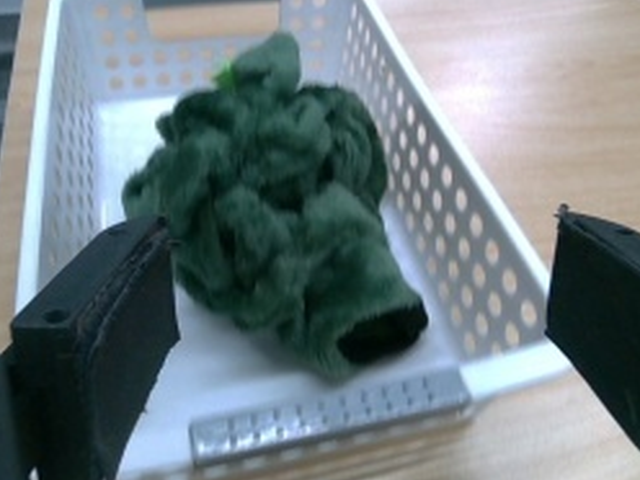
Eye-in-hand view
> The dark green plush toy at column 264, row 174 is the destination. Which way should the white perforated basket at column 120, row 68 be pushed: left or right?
right
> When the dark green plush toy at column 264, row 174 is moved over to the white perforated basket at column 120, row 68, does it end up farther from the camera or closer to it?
farther
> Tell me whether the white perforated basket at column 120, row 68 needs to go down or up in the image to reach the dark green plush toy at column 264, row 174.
down
